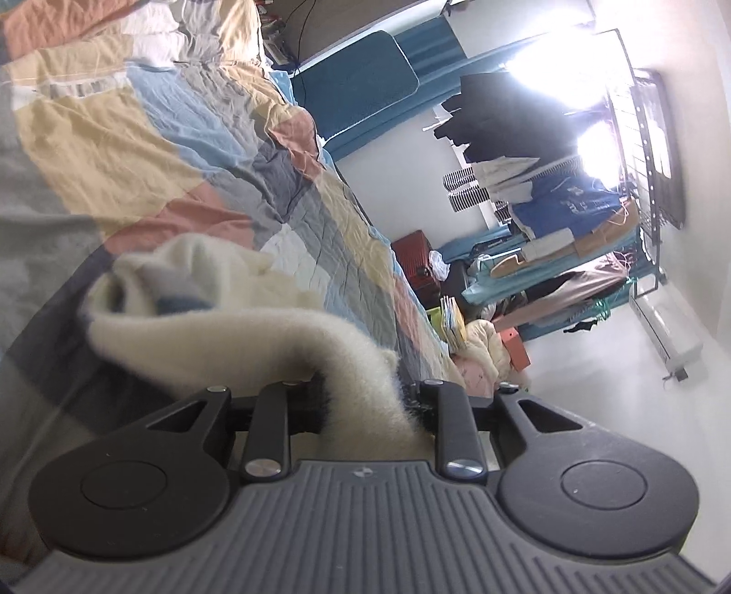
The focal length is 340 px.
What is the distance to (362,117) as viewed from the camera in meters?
1.454

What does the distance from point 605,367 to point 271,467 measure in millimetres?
2648

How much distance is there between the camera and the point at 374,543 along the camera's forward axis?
4.2cm

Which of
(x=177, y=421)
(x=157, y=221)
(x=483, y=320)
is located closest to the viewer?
(x=177, y=421)

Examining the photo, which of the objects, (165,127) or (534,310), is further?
(534,310)

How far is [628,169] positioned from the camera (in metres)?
1.637

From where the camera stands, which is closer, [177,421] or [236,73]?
[177,421]

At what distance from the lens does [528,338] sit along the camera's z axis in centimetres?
258.7

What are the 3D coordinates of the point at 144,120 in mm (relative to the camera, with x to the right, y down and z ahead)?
(-329, -246, 382)

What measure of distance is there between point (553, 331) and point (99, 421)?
292.1 centimetres

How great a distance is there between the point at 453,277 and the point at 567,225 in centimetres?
104.6

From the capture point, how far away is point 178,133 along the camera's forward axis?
0.445 meters

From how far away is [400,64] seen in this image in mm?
1310

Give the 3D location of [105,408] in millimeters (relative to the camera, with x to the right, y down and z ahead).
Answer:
(-237, 110, 229)

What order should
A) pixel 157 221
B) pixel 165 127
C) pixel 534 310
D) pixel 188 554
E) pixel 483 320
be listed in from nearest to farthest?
pixel 188 554
pixel 157 221
pixel 165 127
pixel 534 310
pixel 483 320

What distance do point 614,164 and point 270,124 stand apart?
2080mm

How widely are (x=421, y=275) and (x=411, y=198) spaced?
2.171ft

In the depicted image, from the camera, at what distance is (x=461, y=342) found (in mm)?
2029

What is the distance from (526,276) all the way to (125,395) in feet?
6.236

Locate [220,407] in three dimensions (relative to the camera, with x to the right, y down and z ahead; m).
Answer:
(-0.040, 0.033, 0.083)

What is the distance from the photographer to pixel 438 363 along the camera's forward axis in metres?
1.195

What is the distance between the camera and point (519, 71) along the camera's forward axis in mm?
1609

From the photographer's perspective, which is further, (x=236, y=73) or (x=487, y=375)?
(x=487, y=375)
